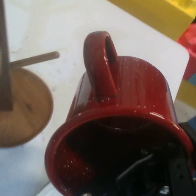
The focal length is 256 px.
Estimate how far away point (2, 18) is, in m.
0.250
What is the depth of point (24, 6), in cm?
54.3
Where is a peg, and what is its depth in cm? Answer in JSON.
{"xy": [35, 59], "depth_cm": 32.6}
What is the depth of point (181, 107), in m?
1.330
